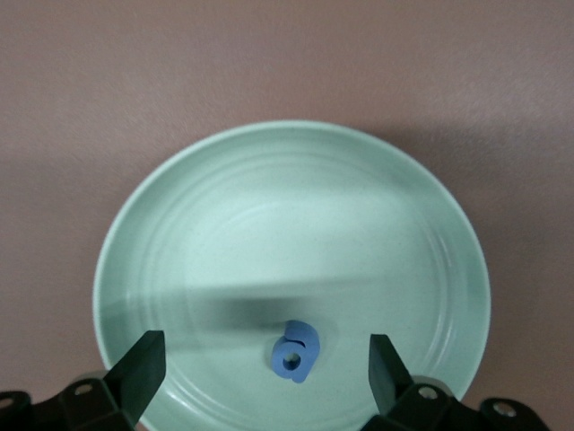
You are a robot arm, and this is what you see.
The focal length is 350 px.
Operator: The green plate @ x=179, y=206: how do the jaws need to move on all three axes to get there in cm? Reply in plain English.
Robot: Should be 4.7 centimeters to the left, 6.7 centimeters up and 2.2 centimeters forward.
